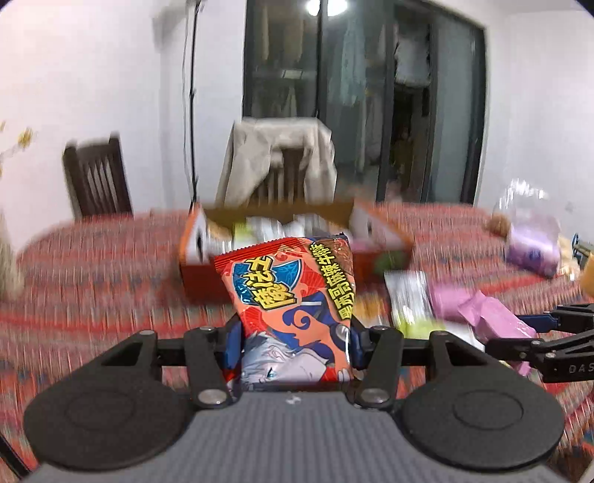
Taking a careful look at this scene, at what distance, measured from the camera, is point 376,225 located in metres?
0.49

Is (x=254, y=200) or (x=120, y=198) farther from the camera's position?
(x=254, y=200)

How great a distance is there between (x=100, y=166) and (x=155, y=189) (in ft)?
2.70

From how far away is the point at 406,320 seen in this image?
0.30 meters

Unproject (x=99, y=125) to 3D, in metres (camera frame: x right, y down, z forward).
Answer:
(-0.764, -0.477, 0.807)

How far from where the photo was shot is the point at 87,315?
29.4cm

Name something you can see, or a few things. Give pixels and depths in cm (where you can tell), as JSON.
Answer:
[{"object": "orange cardboard box", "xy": [386, 238]}, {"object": "counter", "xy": [93, 268], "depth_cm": 40.1}, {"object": "glossy red foil snack bag", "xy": [293, 297], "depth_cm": 12.2}]

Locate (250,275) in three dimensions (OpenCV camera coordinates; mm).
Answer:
(-21, 13, 130)

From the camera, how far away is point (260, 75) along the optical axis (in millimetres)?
1979

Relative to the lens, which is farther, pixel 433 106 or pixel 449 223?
pixel 433 106

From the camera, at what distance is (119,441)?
0.04 metres

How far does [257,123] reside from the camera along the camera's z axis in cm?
122.8

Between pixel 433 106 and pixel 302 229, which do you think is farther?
pixel 433 106

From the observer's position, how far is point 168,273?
1.332 ft

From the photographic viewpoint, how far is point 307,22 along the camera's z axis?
173.6cm

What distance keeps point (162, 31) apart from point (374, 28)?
177.3cm

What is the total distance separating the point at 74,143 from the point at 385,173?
84.55 inches

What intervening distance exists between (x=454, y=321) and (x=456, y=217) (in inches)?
20.54
